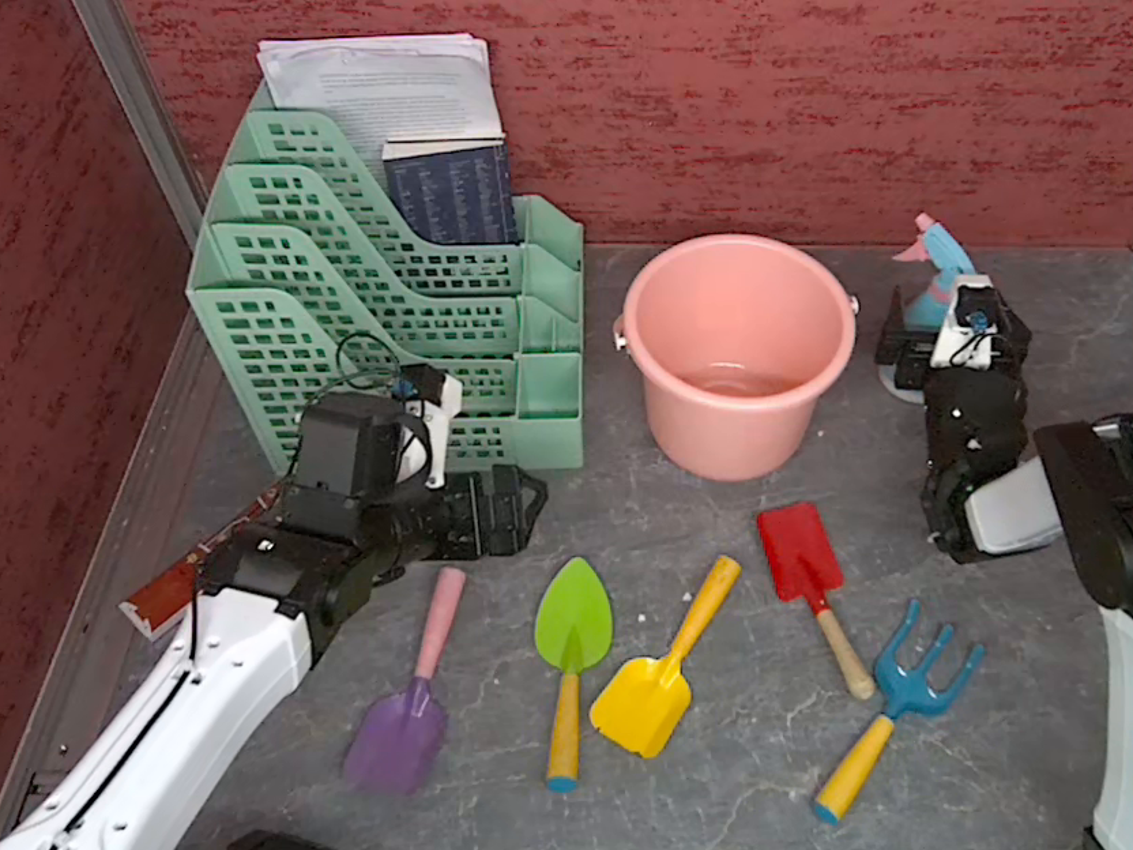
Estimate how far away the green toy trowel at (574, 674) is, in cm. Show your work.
Edges: (574, 556), (574, 792)
Physical size ≈ 21.1 cm
Apparent size = 792 - 556 = 236 px
Focal length ≈ 990 px
Depth = focal length × physical size / apparent size = 990 × 21.1 / 236 = 88.5 cm
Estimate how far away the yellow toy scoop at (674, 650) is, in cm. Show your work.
Edges: (617, 744), (730, 556)
Physical size ≈ 19.5 cm
Apparent size = √((730 - 617)² + (744 - 556)²) = 219 px
Depth = focal length × physical size / apparent size = 990 × 19.5 / 219 = 88.2 cm
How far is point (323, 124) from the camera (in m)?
0.980
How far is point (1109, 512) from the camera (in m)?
0.604
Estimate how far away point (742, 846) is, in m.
0.804
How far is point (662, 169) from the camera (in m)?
1.173
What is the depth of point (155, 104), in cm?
108.1
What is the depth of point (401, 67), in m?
1.000
